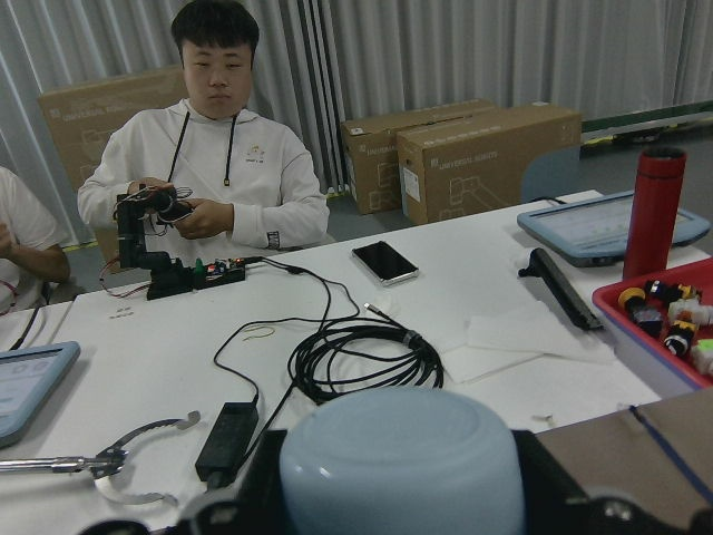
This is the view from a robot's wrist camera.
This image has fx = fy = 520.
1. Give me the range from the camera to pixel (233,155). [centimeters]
I'd estimate 135.2 cm.
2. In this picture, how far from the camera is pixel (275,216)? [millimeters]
Somewhere near 1325 mm.
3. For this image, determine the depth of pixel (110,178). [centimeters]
Close to 135.6 cm.
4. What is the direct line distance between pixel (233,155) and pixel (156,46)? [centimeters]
Best guess: 193.4 cm.
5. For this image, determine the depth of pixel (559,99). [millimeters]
Depth: 3399 mm.
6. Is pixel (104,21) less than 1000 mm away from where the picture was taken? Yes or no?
no
